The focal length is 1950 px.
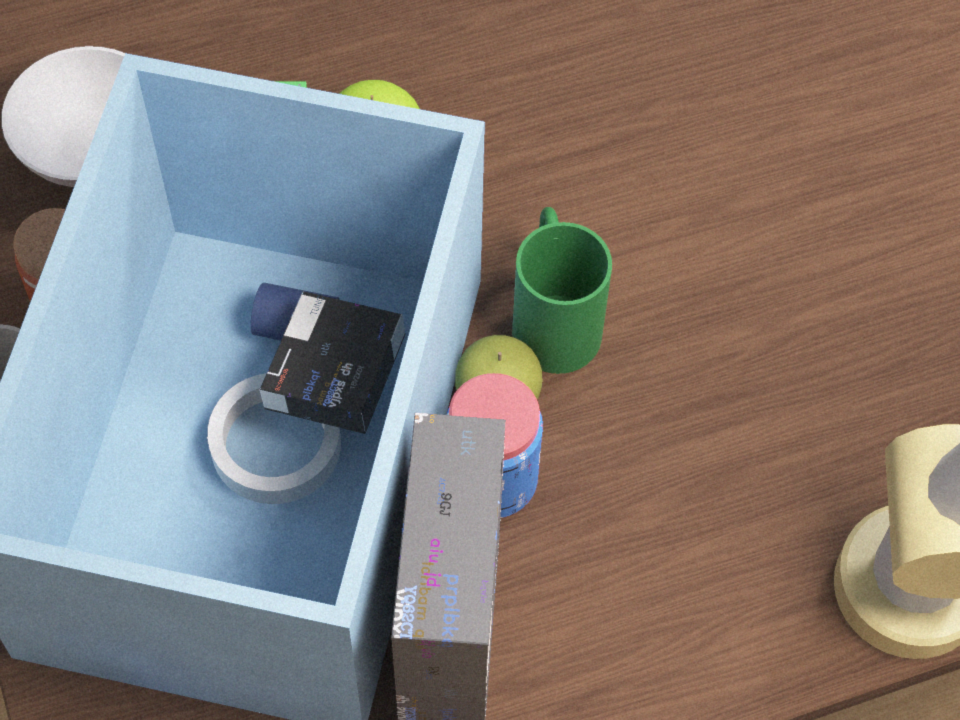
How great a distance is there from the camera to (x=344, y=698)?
1308mm

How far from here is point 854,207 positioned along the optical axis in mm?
1585

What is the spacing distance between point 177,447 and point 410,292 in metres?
0.221

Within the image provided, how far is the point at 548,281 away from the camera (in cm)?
151.7

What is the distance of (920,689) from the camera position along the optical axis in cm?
227.0

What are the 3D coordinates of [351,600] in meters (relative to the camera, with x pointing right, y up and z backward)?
(-0.078, -0.147, -1.188)

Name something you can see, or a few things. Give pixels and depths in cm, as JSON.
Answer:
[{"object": "box", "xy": [333, 362], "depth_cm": 142.3}]

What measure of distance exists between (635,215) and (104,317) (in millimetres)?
440

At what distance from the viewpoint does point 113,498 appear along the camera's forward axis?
4.770 feet

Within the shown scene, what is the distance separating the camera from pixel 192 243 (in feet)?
5.112

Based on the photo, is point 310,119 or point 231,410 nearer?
point 310,119

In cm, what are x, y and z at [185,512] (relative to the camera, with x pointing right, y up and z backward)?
(-21.9, -11.3, -144.9)

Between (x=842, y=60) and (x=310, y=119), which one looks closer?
(x=310, y=119)

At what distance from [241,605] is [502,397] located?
275mm

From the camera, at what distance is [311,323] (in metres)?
1.443

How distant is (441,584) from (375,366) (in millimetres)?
265

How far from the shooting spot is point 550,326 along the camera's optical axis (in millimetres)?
1446

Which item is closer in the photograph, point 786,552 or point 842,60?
point 786,552
